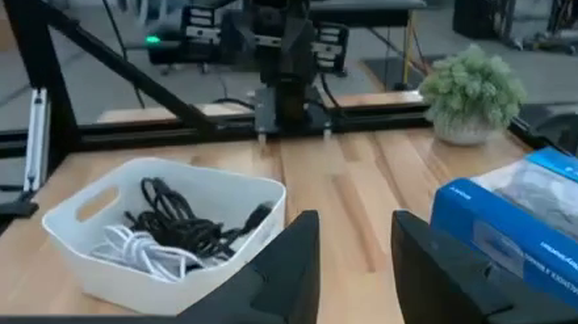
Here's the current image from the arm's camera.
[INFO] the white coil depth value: 15.7 in
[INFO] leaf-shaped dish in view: no
